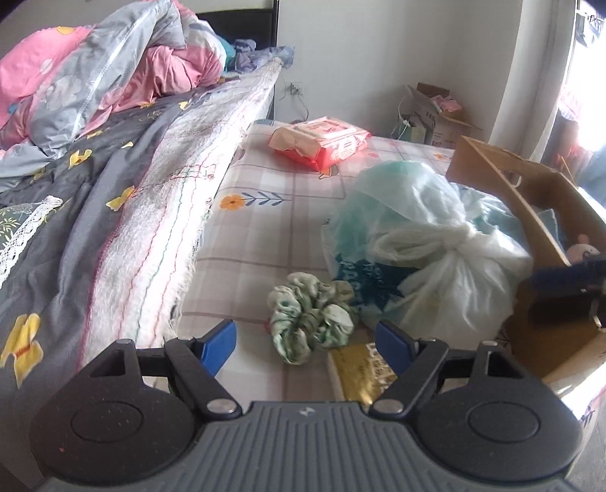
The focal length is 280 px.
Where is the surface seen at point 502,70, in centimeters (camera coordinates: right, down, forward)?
(116.6, -111.6, 108.6)

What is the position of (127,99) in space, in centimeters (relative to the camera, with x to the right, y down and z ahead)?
(-64.8, -57.3, 74.9)

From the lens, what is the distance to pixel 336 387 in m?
0.21

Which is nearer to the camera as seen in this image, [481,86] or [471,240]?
[471,240]

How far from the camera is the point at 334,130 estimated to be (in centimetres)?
50.4

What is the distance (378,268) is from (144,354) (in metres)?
0.23

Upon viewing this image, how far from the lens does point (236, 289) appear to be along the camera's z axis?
0.942ft

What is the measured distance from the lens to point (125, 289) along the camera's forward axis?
193 mm

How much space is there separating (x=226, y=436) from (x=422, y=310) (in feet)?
0.71

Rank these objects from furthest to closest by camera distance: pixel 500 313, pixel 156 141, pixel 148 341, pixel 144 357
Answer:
pixel 156 141 > pixel 500 313 > pixel 148 341 > pixel 144 357

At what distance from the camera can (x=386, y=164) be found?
0.998ft

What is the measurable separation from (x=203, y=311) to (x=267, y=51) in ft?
5.22

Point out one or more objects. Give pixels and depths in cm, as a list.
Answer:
- green scrunchie (312, 316): 24.2 cm

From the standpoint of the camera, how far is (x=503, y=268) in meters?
0.22

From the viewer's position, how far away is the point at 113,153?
432 mm

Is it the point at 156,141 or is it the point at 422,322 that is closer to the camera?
the point at 422,322

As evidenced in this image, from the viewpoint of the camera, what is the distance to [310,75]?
5.435 feet

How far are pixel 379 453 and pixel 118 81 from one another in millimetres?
928
